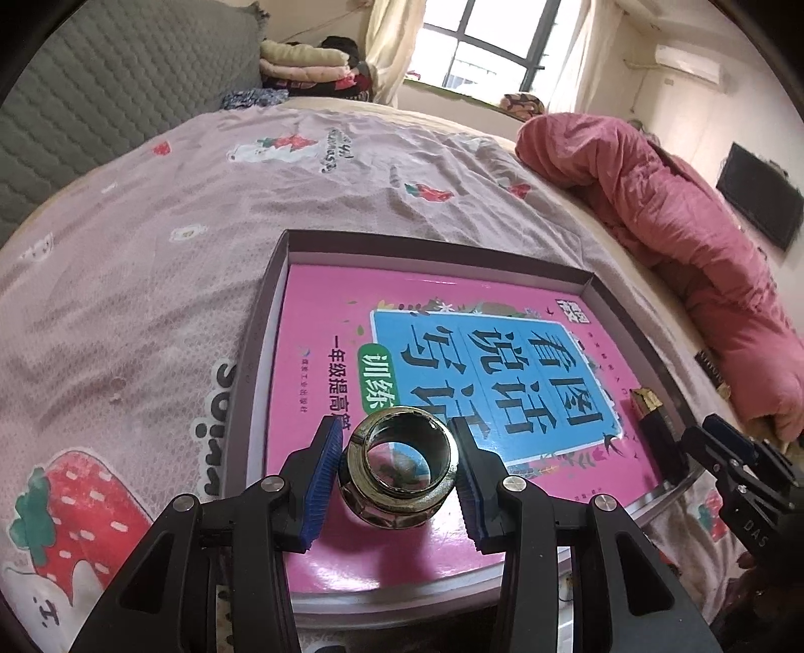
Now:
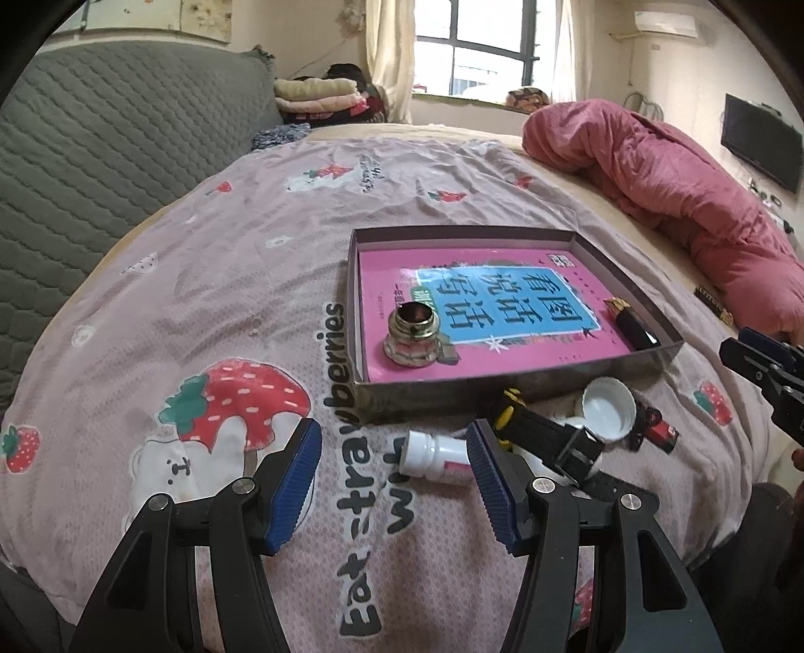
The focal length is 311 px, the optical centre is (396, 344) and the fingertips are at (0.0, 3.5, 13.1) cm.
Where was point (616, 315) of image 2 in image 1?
[644, 414]
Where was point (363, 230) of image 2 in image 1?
[300, 232]
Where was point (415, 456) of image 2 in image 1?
out of view
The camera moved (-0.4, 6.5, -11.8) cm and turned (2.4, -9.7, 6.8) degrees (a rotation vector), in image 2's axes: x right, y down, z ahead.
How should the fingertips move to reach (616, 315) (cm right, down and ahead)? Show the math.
Same point in image 1: (644, 414)
Lens distortion: too large to triangulate
Depth ≈ 25.5 cm
Right of the camera ≈ 22.1 cm
Down from the camera ≈ -2.9 cm
From the fingertips = (right, down, depth) - fingertips = (22.1, -2.9, 25.5) - (0.0, 3.5, 13.1) = (22.1, -6.4, 12.4) cm
Would the fingertips close on that exact spot? no
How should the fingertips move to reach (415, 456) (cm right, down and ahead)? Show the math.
Same point in image 1: out of view, so can't triangulate
Depth ≈ 15.7 cm
Right of the camera ≈ 1.0 cm
Down from the camera ≈ 5.9 cm
From the fingertips = (right, down, depth) - fingertips = (1.0, 5.9, 15.7) - (0.0, 3.5, 13.1) = (1.0, 2.4, 2.6) cm
Would the fingertips close on that exact spot? no
